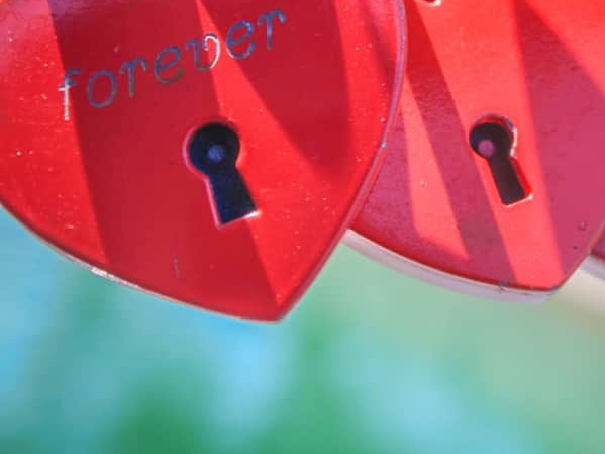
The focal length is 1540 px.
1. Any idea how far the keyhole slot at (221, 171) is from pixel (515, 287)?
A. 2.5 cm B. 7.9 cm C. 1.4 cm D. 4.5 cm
D
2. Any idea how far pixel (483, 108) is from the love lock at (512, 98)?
0.5 cm
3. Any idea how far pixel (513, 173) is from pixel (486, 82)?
1.4 cm
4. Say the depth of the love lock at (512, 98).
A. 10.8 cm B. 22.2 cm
B
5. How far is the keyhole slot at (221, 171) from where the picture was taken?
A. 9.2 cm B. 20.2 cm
B
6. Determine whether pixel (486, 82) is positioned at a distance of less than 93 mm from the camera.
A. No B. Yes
A
